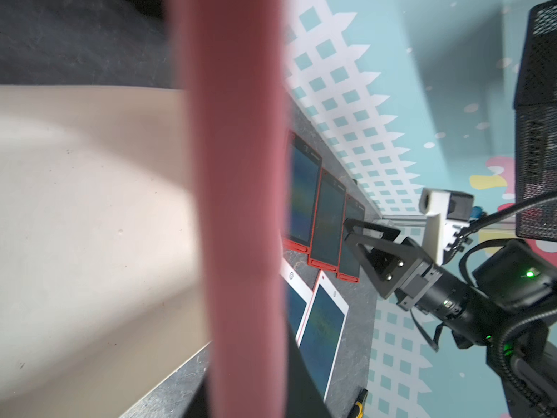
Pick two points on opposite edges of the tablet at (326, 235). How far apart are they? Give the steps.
Actual size ≈ 23.5 cm
Endpoints: (321, 269), (335, 178)
Size in the image = √((335 - 321)² + (269 - 178)²) = 92 px
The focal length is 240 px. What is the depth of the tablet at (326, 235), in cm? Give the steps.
Depth = focal length × actual size / size in the image = 240 × 23.5 / 92 = 61.3 cm
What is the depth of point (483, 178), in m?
0.562
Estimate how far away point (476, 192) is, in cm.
60.2
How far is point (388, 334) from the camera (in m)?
0.814
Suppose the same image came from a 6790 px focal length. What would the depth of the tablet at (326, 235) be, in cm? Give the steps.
Depth = focal length × actual size / size in the image = 6790 × 23.5 / 92 = 1734.4 cm
